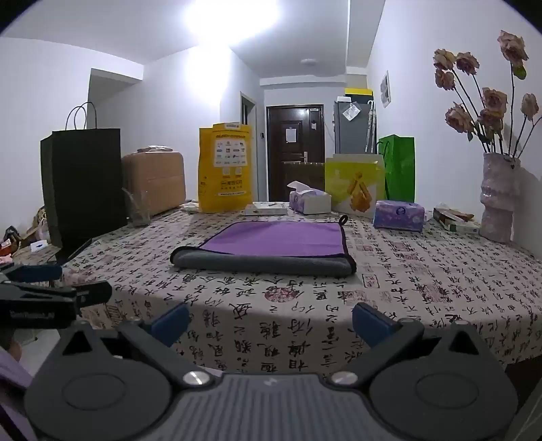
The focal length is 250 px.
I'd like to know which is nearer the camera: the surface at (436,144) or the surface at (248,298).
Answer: the surface at (248,298)
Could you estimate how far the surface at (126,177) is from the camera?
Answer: 72.8 cm
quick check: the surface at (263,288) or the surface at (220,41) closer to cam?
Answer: the surface at (263,288)
